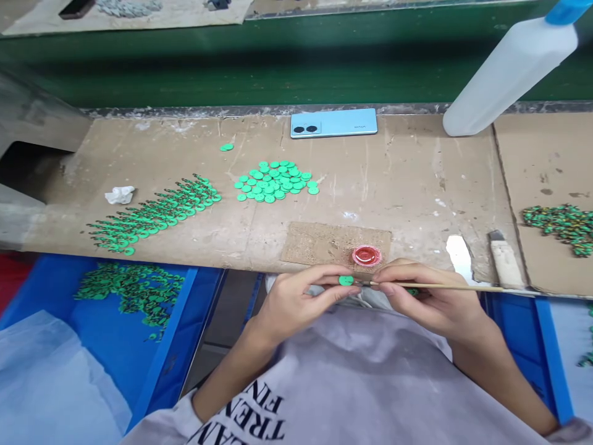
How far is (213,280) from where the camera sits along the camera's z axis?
20.63 inches

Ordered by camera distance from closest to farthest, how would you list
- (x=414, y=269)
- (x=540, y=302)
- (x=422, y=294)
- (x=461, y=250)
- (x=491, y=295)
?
(x=414, y=269) < (x=422, y=294) < (x=461, y=250) < (x=540, y=302) < (x=491, y=295)

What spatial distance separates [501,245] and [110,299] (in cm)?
89.0

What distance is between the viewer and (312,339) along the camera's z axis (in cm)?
30.8

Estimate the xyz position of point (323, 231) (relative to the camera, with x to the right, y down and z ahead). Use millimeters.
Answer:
(44, 20, 313)

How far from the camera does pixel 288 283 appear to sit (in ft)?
0.673

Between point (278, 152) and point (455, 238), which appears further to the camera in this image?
point (278, 152)

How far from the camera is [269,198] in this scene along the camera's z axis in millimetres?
347

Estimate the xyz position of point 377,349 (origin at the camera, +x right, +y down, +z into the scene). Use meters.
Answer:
(0.126, 0.259, 0.294)

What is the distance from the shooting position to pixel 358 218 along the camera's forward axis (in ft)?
1.025

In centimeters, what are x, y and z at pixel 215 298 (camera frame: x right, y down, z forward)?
(-21.5, 27.0, 54.0)

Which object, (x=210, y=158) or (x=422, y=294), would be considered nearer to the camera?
(x=422, y=294)

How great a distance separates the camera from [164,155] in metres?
0.417

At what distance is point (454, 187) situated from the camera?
30.3cm

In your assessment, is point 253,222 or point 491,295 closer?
point 253,222

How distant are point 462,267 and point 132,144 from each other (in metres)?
0.679

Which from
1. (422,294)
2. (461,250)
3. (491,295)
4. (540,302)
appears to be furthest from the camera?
(491,295)

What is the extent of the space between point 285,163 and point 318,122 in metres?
0.124

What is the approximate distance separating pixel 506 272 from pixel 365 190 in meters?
0.249

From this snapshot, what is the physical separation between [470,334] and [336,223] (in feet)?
0.716

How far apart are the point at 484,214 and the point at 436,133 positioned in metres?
0.207

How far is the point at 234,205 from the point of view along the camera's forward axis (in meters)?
0.357

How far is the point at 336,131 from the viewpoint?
360 mm
